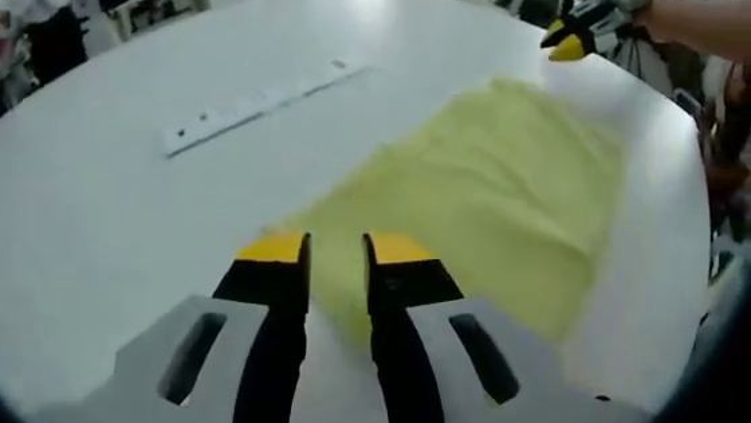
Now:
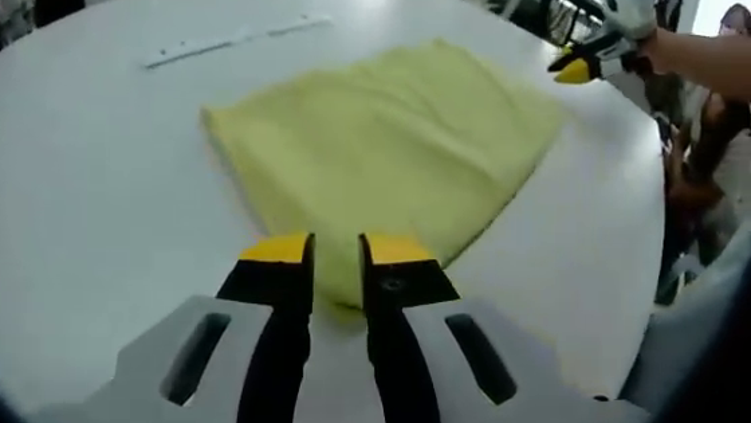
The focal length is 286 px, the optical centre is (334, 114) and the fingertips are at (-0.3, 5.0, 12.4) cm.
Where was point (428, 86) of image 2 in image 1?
[504, 147]
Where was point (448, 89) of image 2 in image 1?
[524, 146]
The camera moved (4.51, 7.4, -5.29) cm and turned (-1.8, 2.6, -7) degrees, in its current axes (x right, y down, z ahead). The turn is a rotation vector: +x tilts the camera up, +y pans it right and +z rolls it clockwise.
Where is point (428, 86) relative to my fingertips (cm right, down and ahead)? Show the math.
Same point in image 1: (504, 147)
Lens distortion: too large to triangulate
Estimated depth ~ 29.6 cm
Right of the camera ~ 10.1 cm
Down from the camera ~ -3.0 cm
Offset = (right, down, depth) - fingertips = (10.1, -3.0, 29.6) - (-0.3, 5.0, 12.4) = (10.4, -8.0, 17.2) cm
If I closed now, would that point be between the fingertips? no
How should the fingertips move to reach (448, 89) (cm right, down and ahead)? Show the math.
Same point in image 1: (524, 146)
Lens distortion: too large to triangulate
Estimated depth ~ 29.5 cm
Right of the camera ~ 12.5 cm
Down from the camera ~ -2.7 cm
Offset = (right, down, depth) - fingertips = (12.5, -2.7, 29.5) - (-0.3, 5.0, 12.4) = (12.8, -7.7, 17.1) cm
If I closed now, would that point be between the fingertips? no
